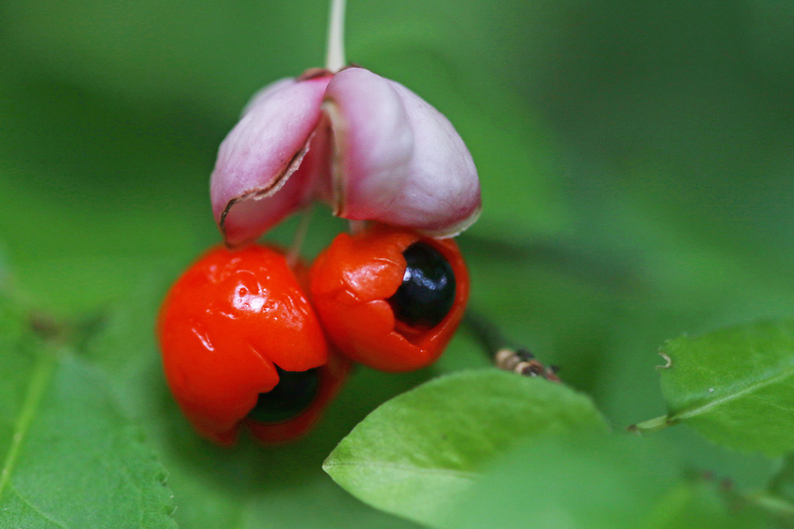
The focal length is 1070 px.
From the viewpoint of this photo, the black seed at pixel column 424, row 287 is 1.5 inches away.
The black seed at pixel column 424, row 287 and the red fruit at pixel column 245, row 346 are 0.3 inches apart.
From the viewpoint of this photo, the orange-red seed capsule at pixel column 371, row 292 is 1.5 inches away.
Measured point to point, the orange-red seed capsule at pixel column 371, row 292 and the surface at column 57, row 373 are 0.7 inches apart.
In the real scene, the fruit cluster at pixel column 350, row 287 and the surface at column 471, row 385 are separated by 0.2 inches, point to point.
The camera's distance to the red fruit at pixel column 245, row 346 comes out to 1.5 inches.
